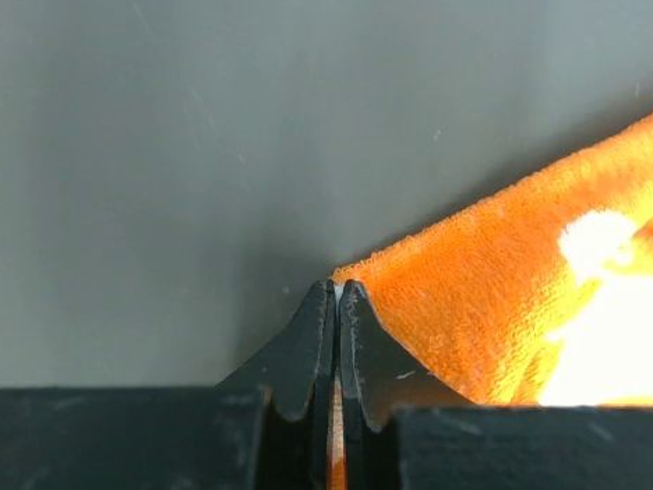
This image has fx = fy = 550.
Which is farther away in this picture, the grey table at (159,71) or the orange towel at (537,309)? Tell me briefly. That would be the orange towel.
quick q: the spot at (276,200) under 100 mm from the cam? no
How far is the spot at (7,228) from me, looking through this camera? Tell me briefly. Its depth is about 122 mm.
